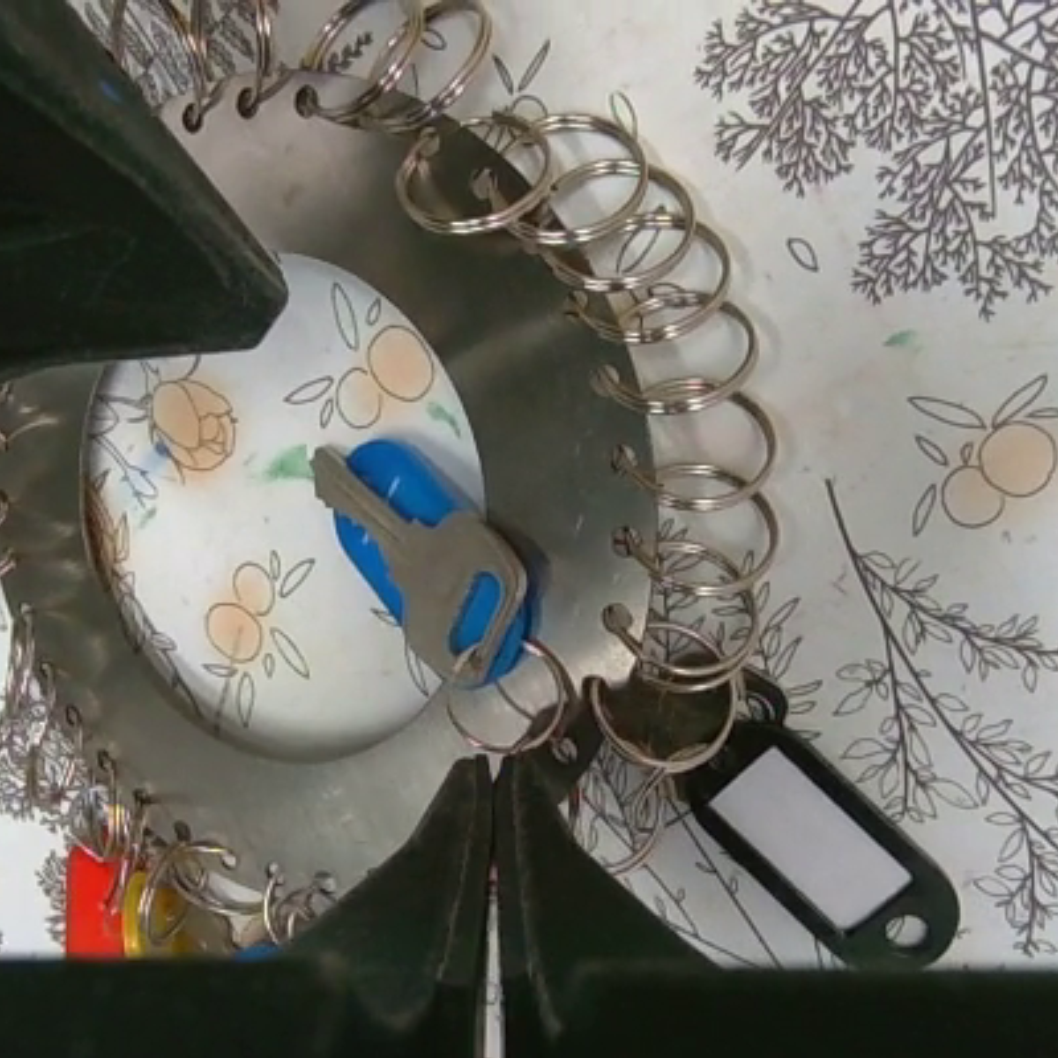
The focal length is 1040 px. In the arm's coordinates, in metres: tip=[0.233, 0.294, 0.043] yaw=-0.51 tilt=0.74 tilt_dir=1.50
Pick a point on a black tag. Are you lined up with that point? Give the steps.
Black tag: pixel (813, 847)
Where the gripper would land if lowered straight down: (551, 733)
Error right in the image ≈ 0.042 m
Error up in the image ≈ -0.016 m
Image right, in the arm's axes = (cos(yaw), sin(yaw)) = (cos(-0.51), sin(-0.51)) = (0.873, -0.488)
Image up, in the arm's axes = (-sin(yaw), cos(yaw)) = (0.488, 0.873)
Move = error right * image right + error up * image up = 0.042 * (0.873, -0.488) + (-0.016) * (0.488, 0.873) = (0.029, -0.034) m
New position = tip + move = (0.233, 0.294) + (0.029, -0.034) = (0.262, 0.260) m
Length of the move = sqrt(0.029^2 + (-0.034)^2) = 0.045 m
Lined up (within 0.02 m)? 0.045 >= 0.02, so no
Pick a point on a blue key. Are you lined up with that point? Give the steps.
Blue key: pixel (424, 569)
Where the gripper would land if lowered straight down: (551, 733)
Error right in the image ≈ -0.021 m
Error up in the image ≈ 0.026 m
Image right, in the arm's axes = (cos(yaw), sin(yaw)) = (cos(-0.51), sin(-0.51)) = (0.873, -0.488)
Image up, in the arm's axes = (-sin(yaw), cos(yaw)) = (0.488, 0.873)
Move = error right * image right + error up * image up = -0.021 * (0.873, -0.488) + 0.026 * (0.488, 0.873) = (-0.006, 0.033) m
New position = tip + move = (0.233, 0.294) + (-0.006, 0.033) = (0.227, 0.327) m
Length of the move = sqrt((-0.006)^2 + 0.033^2) = 0.034 m
Lined up (within 0.02 m)? 0.034 >= 0.02, so no
